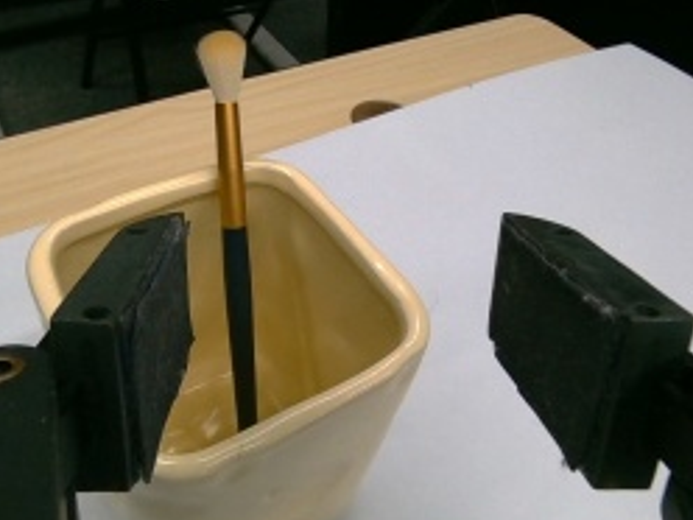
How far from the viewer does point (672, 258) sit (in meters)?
0.348

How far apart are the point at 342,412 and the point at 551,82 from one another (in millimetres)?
388

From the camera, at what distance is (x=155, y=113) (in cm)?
39.6

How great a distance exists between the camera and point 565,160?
394mm

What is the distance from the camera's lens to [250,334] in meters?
0.179

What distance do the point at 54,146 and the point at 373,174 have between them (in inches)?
7.64

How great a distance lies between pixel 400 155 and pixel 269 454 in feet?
0.881

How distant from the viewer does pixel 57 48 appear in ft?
4.951

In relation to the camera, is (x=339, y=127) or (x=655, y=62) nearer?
(x=339, y=127)

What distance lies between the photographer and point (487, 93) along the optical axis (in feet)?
1.399

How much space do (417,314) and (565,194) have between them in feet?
0.834

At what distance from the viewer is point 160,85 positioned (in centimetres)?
146.4

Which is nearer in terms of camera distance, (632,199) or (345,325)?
(345,325)

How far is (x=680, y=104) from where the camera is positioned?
0.465 meters

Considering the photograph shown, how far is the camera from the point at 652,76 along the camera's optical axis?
487 millimetres

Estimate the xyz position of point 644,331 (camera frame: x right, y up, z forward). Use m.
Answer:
(0.035, -0.009, 0.075)

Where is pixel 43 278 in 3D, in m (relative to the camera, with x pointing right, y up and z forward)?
(-0.073, -0.004, 0.140)

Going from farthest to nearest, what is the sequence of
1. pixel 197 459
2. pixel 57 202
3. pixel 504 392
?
pixel 57 202 → pixel 504 392 → pixel 197 459

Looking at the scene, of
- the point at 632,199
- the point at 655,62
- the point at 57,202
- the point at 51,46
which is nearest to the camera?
the point at 57,202

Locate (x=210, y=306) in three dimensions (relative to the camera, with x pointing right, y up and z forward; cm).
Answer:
(-4.8, -1.6, 21.0)

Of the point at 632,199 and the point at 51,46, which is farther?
the point at 51,46

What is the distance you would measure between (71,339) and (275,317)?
0.472 ft

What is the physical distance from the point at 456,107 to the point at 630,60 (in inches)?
7.33
